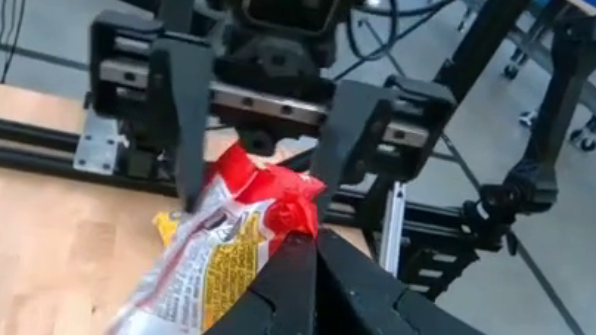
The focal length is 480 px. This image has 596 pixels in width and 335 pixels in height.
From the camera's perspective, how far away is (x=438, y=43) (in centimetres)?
481.7

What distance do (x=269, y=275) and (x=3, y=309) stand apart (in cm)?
47.7

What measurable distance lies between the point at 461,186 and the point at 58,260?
2729 millimetres

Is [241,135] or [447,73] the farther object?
[447,73]

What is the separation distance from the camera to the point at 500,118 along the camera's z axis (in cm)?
406.6

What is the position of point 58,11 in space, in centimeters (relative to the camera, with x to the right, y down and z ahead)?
(-138.2, -90.2, 263.4)

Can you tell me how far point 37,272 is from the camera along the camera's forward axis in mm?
489

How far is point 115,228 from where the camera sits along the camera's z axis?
1.890ft

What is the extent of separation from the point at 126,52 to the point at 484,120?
3.997 m

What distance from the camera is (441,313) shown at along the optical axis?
6.8 centimetres

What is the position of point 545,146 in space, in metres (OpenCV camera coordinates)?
(0.403, -0.034, 0.811)

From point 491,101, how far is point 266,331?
4.636 m

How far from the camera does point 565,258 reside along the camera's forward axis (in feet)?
8.990

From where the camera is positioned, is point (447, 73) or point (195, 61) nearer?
point (195, 61)

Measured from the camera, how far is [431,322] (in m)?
0.065

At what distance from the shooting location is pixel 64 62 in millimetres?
2267

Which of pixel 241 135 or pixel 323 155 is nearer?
pixel 323 155

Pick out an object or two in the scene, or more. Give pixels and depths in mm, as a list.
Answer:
- packet [214, 251]: 124 mm
